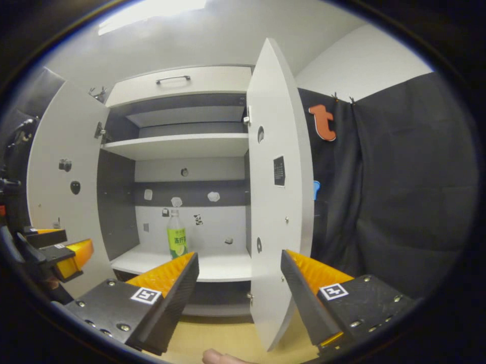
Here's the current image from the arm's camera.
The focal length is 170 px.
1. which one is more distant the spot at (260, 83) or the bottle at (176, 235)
The bottle at (176, 235)
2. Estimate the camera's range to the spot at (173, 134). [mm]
~638 millimeters
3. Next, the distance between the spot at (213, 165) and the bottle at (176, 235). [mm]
~352 millimeters
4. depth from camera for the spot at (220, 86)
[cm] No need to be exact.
~41 centimeters
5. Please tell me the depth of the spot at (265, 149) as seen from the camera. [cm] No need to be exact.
~26 centimeters
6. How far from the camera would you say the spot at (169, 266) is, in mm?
~106 millimeters
